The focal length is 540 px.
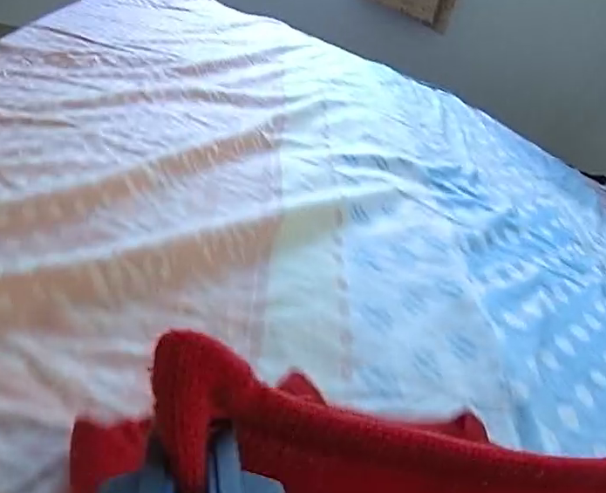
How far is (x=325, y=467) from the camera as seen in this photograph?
0.438ft

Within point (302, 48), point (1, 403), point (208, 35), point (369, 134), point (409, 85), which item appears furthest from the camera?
point (409, 85)

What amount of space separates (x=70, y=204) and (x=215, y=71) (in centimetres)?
44.1

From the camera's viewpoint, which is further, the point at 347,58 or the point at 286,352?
the point at 347,58

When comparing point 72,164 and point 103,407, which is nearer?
point 103,407

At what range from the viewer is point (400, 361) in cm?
38.2

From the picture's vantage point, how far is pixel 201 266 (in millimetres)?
355

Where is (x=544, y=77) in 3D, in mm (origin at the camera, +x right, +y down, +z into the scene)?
(1029, -705, 1991)

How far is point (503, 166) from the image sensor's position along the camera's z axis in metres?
0.99

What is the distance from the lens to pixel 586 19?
185.0cm

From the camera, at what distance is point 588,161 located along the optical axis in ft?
7.10

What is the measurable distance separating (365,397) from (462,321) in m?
0.16

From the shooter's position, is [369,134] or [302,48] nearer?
[369,134]

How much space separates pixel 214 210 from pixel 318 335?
0.12m

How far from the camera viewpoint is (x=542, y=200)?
36.88 inches

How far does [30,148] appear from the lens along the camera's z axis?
1.206ft

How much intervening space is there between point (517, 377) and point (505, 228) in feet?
1.08

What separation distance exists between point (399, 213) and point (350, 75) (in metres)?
0.54

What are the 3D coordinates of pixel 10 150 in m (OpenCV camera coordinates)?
(-0.217, -0.078, 0.358)

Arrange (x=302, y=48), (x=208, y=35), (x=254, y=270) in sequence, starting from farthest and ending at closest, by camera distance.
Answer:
(x=302, y=48) > (x=208, y=35) > (x=254, y=270)

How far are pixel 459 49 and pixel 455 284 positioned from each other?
1732 millimetres

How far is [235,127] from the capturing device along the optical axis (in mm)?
557

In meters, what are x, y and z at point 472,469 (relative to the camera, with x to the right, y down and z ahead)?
(0.057, 0.069, 0.156)
